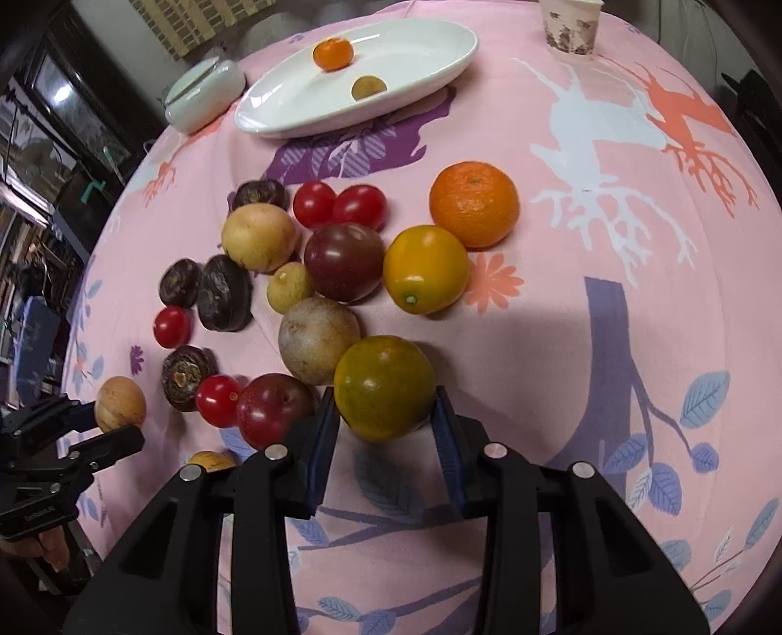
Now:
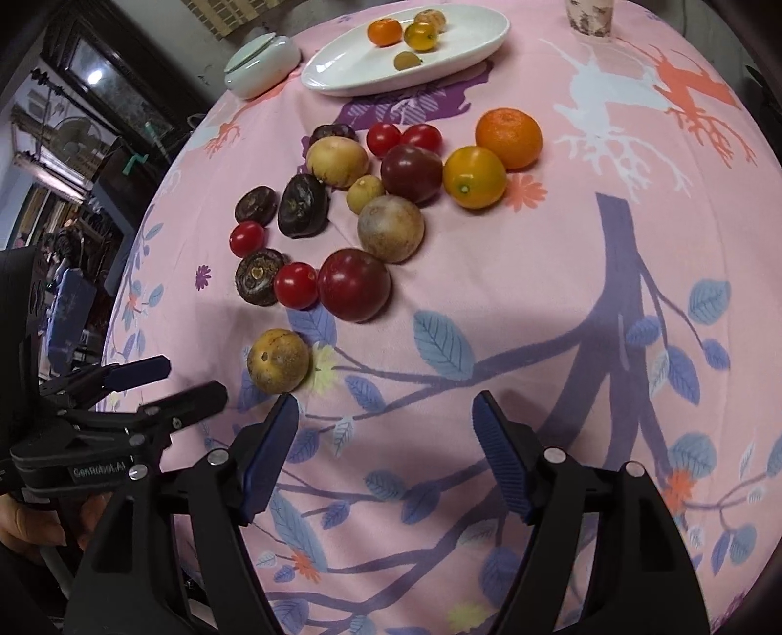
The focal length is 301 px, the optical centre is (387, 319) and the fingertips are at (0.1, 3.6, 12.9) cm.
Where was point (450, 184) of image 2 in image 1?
[392, 288]
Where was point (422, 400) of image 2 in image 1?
[368, 540]
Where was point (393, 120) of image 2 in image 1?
[330, 171]
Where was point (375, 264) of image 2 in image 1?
[299, 399]
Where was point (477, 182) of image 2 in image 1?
[427, 290]
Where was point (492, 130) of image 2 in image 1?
[453, 199]
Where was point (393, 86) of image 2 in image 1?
[334, 125]
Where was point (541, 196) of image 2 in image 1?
[515, 289]
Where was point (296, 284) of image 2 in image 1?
[218, 404]
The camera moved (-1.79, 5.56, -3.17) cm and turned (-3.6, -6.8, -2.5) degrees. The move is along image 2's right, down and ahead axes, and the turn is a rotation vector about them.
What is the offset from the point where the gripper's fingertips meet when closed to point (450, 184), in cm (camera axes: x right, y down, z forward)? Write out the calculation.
Same point in image 1: (392, 288)
Lens distortion: too large to triangulate
Estimated depth ≈ 15.5 cm
Right of the camera ≈ 3.5 cm
Down from the camera ≈ -7.6 cm
Offset = (right, down, depth) − fingertips = (3.5, -7.6, 15.5) − (0.1, 3.6, 12.9) = (3.4, -11.2, 2.6) cm
Between the fingers? no
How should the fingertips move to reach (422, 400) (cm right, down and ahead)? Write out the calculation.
Same point in image 1: (368, 540)
Lens distortion: too large to triangulate
Estimated depth ≈ 15.5 cm
Right of the camera = (x − centre x) × depth ÷ focal length = (422 − 387) × 15.5 ÷ 301 = 1.8 cm
Down from the camera = (y − centre y) × depth ÷ focal length = (400 − 319) × 15.5 ÷ 301 = 4.2 cm
Offset = (right, down, depth) − fingertips = (1.8, 4.2, 15.5) − (0.1, 3.6, 12.9) = (1.7, 0.6, 2.6) cm
Between the fingers? no
